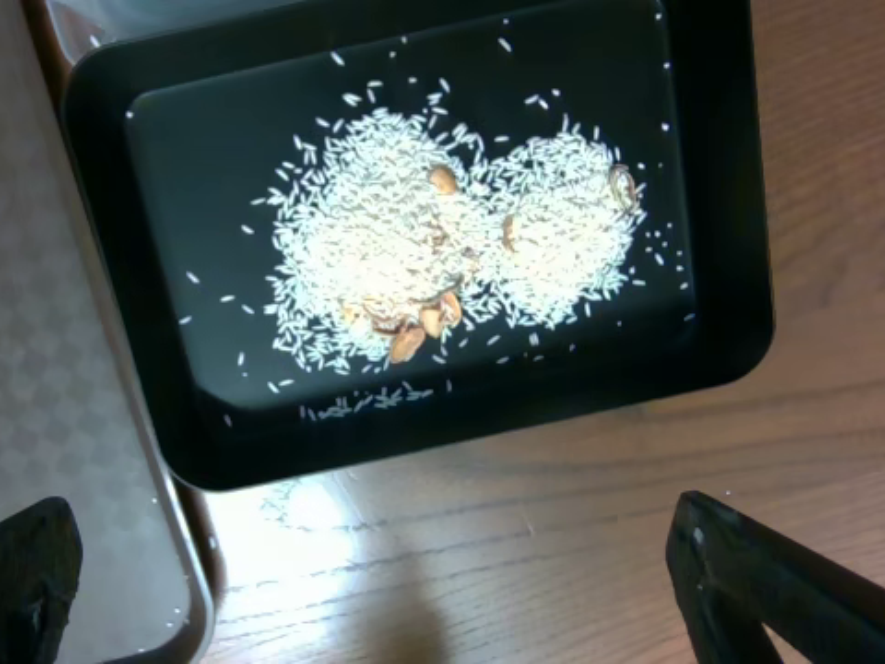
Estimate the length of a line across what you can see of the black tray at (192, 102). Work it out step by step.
Physical span ≈ 27.9 cm
Edge pixels: (112, 279), (759, 140)
Apparent span = √((759 - 112)² + (279 - 140)²) = 662 px
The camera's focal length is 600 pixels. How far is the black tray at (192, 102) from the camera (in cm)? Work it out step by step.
Distance from the camera = focal length × physical span / apparent span = 600 × 27.9 / 662 = 25.3 cm
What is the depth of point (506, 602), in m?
0.32
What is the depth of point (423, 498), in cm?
31.0
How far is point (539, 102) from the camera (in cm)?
27.3
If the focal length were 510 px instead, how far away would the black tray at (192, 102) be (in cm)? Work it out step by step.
Distance from the camera = focal length × physical span / apparent span = 510 × 27.9 / 662 = 21.5 cm
